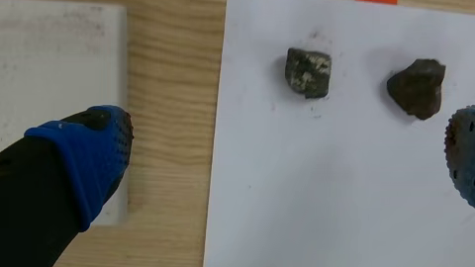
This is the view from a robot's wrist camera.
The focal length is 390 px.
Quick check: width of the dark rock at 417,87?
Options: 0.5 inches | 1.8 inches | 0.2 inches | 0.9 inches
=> 0.9 inches
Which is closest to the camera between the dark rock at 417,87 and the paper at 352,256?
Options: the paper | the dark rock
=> the dark rock
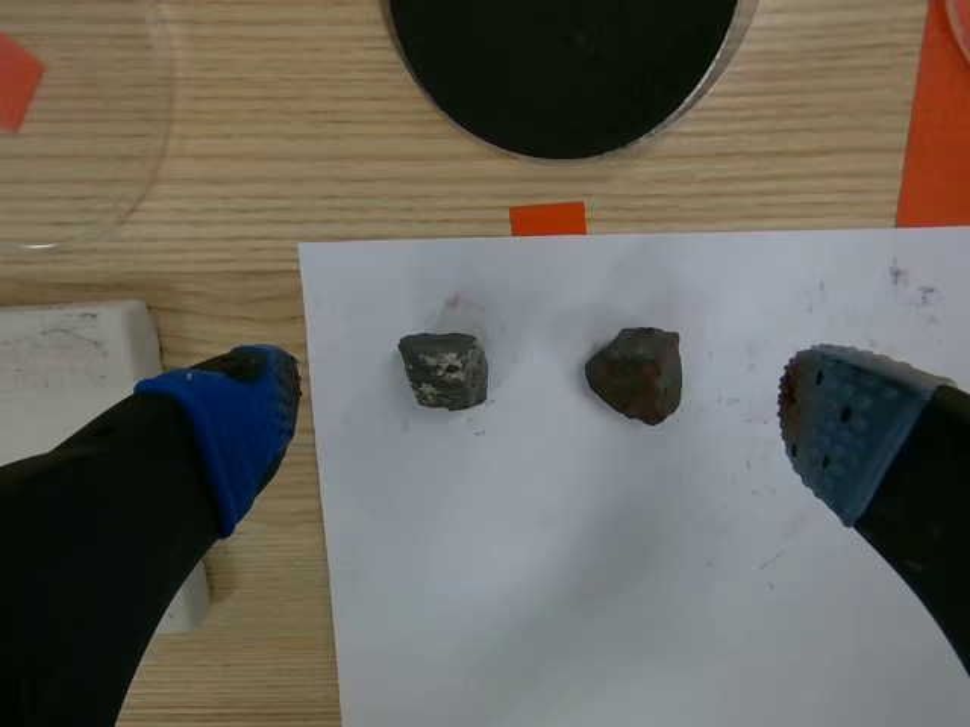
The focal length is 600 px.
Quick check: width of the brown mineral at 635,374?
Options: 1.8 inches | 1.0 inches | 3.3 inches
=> 1.0 inches
